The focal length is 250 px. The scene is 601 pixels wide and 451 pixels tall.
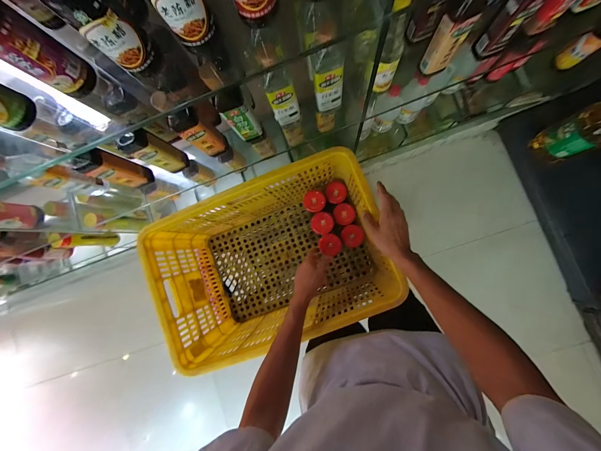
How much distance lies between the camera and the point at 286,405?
0.432m

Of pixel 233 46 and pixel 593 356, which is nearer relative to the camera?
pixel 233 46

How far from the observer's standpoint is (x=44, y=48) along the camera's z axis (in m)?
0.325

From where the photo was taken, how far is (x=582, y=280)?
108.6cm

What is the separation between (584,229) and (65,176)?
1.768 m

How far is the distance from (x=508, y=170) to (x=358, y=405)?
1446 mm

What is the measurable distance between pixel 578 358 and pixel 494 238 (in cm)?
64.6

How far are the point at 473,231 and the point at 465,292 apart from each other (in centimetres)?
34.8

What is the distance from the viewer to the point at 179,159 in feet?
2.196

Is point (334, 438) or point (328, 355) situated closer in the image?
point (334, 438)

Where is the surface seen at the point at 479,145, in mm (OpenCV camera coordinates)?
(936, -418, 1325)

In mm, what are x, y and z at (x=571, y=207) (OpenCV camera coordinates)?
(1115, -73, 1039)

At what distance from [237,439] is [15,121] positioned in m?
0.579

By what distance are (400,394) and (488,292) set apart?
4.398 ft

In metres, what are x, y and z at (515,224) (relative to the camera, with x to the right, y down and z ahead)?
(1.083, -0.004, 1.274)

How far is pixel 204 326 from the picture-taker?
2.400 feet

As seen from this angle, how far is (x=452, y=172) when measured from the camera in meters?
1.419

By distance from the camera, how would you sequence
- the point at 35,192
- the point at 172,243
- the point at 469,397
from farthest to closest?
the point at 35,192
the point at 172,243
the point at 469,397

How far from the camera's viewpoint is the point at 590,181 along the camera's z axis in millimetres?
960

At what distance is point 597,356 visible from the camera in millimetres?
1148

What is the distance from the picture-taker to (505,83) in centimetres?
100.0

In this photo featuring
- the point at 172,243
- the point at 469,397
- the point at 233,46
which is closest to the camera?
the point at 469,397

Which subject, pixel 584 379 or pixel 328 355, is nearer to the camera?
pixel 328 355
